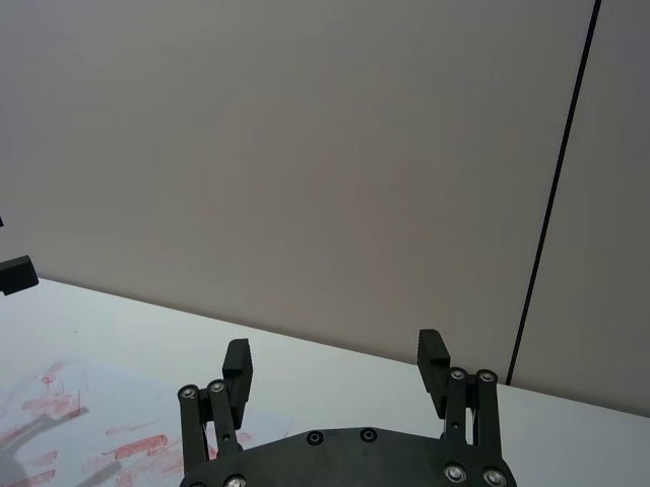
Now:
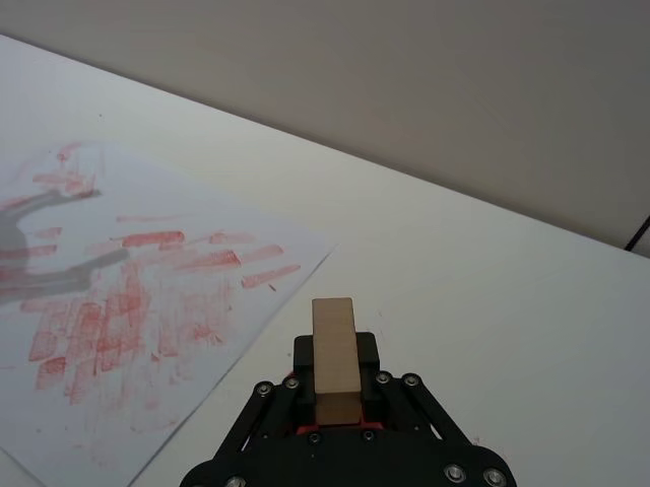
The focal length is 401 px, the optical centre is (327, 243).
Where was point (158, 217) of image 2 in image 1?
[142, 425]
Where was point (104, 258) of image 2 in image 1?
[100, 473]
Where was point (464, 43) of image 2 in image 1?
[361, 254]
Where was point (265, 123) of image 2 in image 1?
[218, 317]
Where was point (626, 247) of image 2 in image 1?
[506, 380]
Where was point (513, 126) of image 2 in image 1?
[406, 304]
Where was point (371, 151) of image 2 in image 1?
[307, 331]
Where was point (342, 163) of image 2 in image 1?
[286, 347]
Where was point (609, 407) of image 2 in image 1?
out of view
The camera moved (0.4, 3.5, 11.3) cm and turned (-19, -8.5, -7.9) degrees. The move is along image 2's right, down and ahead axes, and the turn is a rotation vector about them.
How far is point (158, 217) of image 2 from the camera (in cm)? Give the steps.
Same point in image 1: (142, 425)
Lens distortion: small
With the camera's turn undone = (142, 425) rotated by (19, 8.5, 7.9) degrees = (209, 257)
Parallax in x = 209 - 158 = 51 px
Pixels from centre = 209 - 327 = -118 px
Depth = (focal length · move right - pixels from centre · move ahead) / parallax = (401 · 0.4 - (-118) · 11.3) / 51 = (160.4 - (-1333.4)) / 51 = 1493.8 / 51 = 29.3 cm
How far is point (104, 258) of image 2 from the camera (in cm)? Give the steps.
Same point in image 1: (100, 473)
Lens distortion: small
With the camera's turn undone = (100, 473) rotated by (19, 8.5, 7.9) degrees = (176, 288)
Parallax in x = 176 - 104 = 72 px
Pixels from centre = 176 - 327 = -151 px
Depth = (focal length · move right - pixels from centre · move ahead) / parallax = (401 · 0.4 - (-151) · 11.3) / 72 = (160.4 - (-1706.3)) / 72 = 1866.7 / 72 = 25.9 cm
